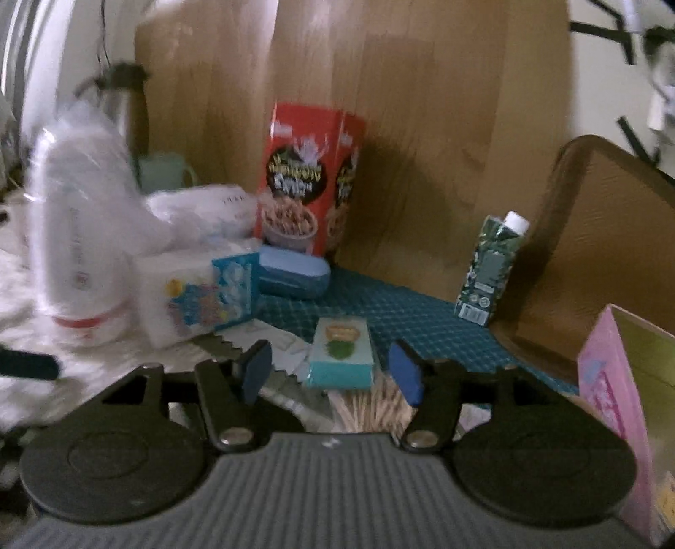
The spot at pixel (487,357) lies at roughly 264mm from the camera.
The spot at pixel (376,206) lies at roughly 407mm from the camera.
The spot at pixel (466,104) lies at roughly 315mm from the camera.
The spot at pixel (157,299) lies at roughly 187mm from the camera.
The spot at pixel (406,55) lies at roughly 320mm from the camera.
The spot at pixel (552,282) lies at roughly 327mm from the camera.
